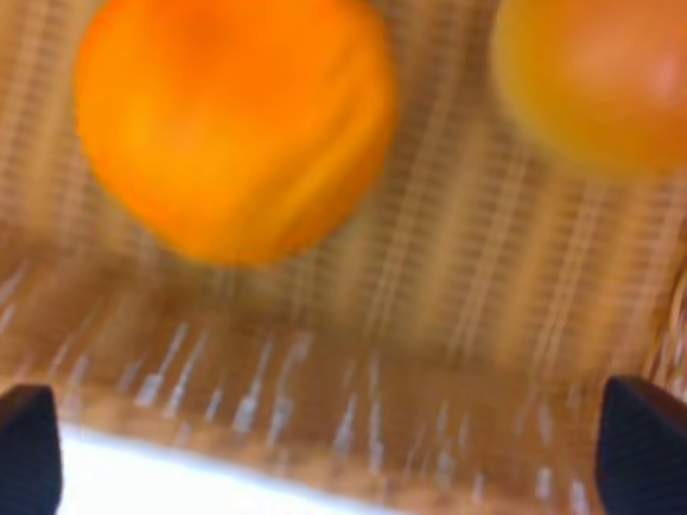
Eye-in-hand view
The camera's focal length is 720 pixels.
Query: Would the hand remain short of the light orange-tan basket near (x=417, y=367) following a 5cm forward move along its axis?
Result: yes
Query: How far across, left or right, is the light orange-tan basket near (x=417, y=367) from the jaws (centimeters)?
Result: right by 3.4
